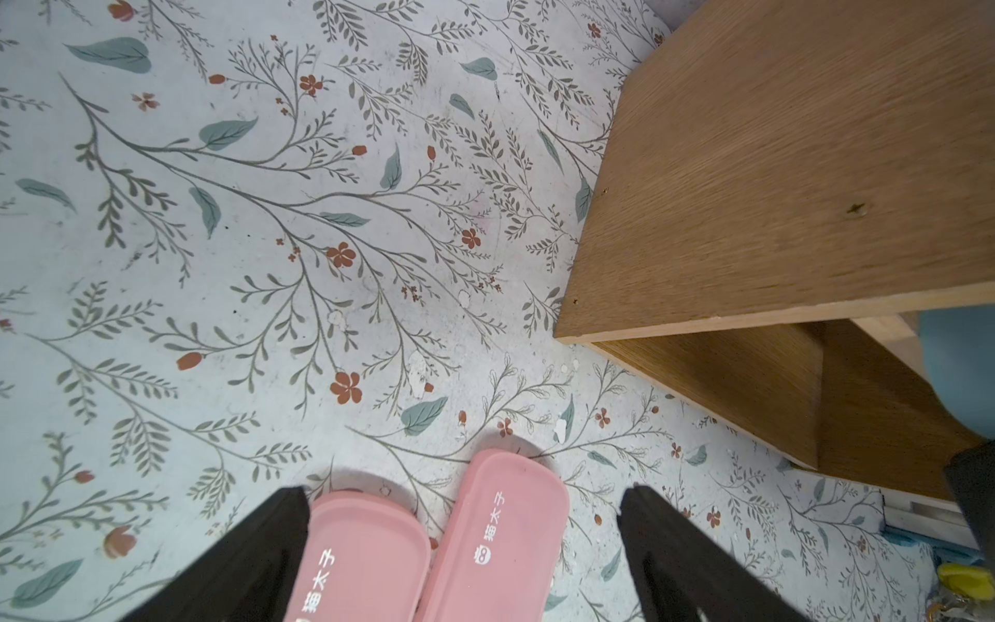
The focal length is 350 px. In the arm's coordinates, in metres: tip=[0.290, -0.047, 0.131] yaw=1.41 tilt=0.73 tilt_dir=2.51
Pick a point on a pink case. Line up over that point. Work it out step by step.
Pink case: at (492, 571)
Going straight down, the gripper lands at: (395, 431)
Error right in the picture ≈ 0.056 m
Error up in the picture ≈ -0.074 m
Picture right, in the arm's axes = (cos(yaw), sin(yaw)) = (cos(1.41), sin(1.41)) = (0.160, 0.987)
Picture up, in the arm's axes = (-sin(yaw), cos(yaw)) = (-0.987, 0.160)
Move = error right · picture right + error up · picture up = 0.056 · (0.160, 0.987) + (-0.074) · (-0.987, 0.160) = (0.082, 0.043) m
Target = tip + move = (0.290, -0.047) + (0.082, 0.043) = (0.372, -0.004) m
Distance to move = √(0.082² + 0.043²) = 0.093 m
Lined up before moving (within 0.02 m)? 0.093 ≥ 0.02, so no
